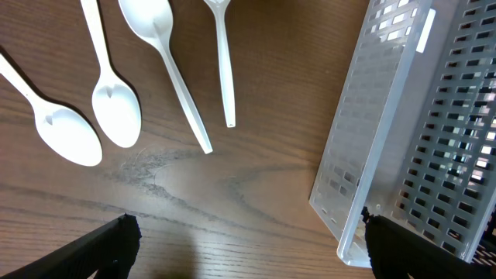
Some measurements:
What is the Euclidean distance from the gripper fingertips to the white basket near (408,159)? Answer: 268 millimetres
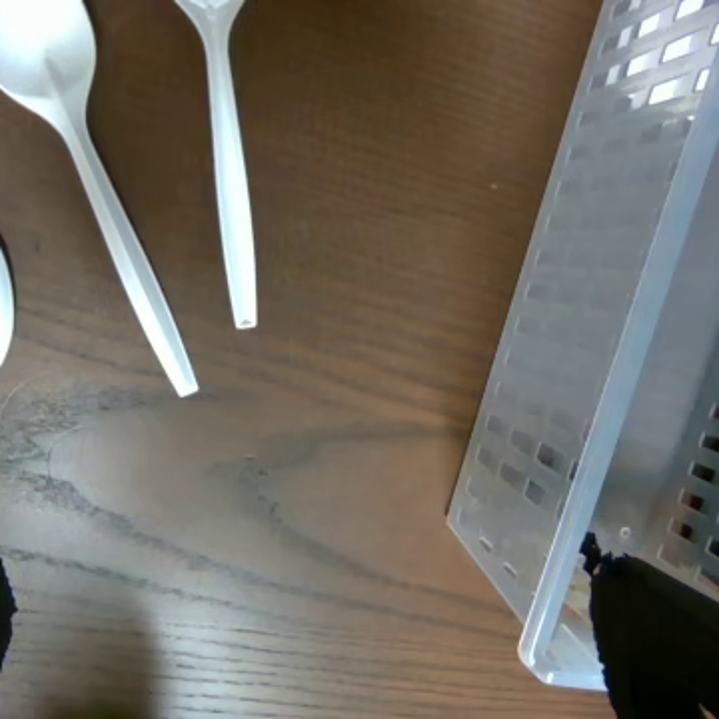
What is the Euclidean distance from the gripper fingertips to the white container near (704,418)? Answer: 267 millimetres
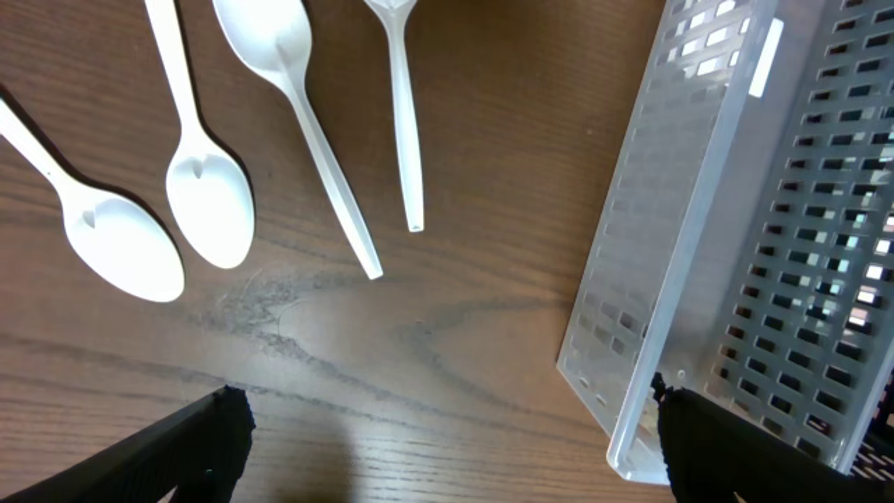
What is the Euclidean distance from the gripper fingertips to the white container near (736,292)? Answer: 268 millimetres
